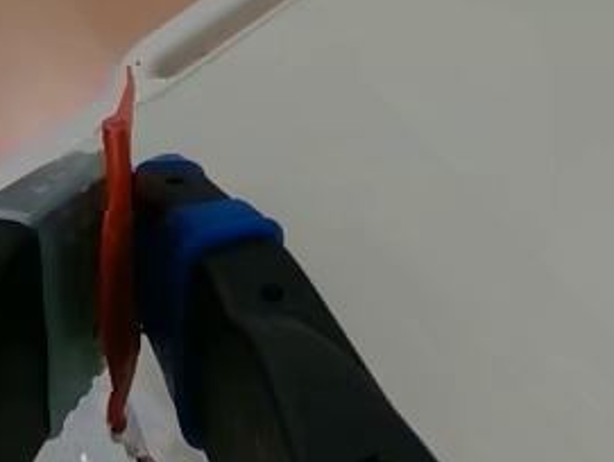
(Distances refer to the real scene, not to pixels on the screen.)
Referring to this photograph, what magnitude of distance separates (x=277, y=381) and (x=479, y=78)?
264 millimetres

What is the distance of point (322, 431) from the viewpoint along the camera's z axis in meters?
0.072

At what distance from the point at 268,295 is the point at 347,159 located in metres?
0.228

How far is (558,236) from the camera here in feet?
0.944

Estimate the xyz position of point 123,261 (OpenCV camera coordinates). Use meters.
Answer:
(-0.025, 0.004, 0.118)

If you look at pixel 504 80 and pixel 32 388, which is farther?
pixel 504 80

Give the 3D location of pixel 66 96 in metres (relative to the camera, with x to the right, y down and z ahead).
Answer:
(-0.191, -0.107, 0.685)

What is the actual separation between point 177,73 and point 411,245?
126mm

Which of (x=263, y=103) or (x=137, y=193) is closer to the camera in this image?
(x=137, y=193)

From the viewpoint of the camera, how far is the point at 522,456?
0.846 ft

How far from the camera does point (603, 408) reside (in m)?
0.259

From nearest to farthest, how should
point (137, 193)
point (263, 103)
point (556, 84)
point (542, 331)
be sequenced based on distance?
point (137, 193), point (542, 331), point (556, 84), point (263, 103)

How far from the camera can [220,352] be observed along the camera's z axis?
0.307 feet

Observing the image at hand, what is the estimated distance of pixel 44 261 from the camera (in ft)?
0.336

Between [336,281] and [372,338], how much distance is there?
0.024m

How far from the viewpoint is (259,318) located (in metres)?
0.087

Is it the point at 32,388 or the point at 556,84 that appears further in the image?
the point at 556,84

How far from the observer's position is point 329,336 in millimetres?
87

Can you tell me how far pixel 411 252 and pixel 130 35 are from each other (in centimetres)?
47.4

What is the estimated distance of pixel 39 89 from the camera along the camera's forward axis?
0.698 meters

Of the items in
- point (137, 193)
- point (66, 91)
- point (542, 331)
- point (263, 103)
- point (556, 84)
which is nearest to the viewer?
point (137, 193)

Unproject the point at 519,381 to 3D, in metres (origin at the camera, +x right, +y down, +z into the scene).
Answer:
(0.061, 0.043, 0.268)
